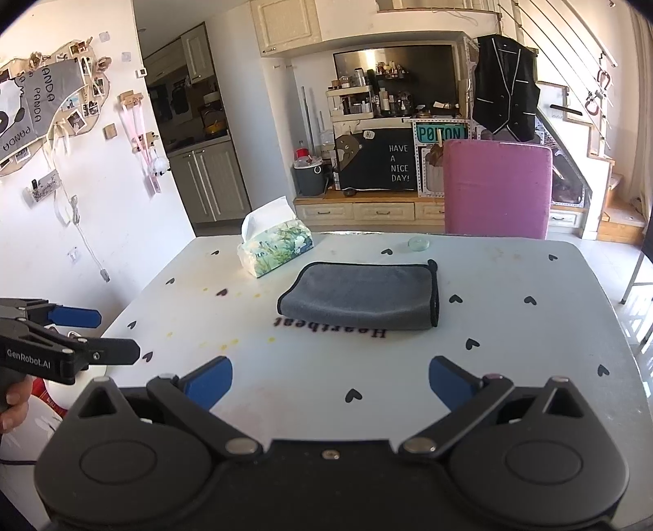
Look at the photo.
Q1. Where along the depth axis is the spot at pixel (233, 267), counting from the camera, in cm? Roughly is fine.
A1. Looks like 78 centimeters.

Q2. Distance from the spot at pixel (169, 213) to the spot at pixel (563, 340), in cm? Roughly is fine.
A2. Around 157 centimeters, point to point.

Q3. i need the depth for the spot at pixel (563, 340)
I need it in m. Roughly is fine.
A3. Depth: 0.41 meters.

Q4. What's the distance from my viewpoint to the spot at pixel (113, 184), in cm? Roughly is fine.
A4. Looks like 98 centimeters.

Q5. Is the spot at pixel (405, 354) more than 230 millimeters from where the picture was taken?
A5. yes

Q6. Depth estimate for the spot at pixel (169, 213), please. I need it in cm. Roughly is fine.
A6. Roughly 131 centimeters from the viewpoint.

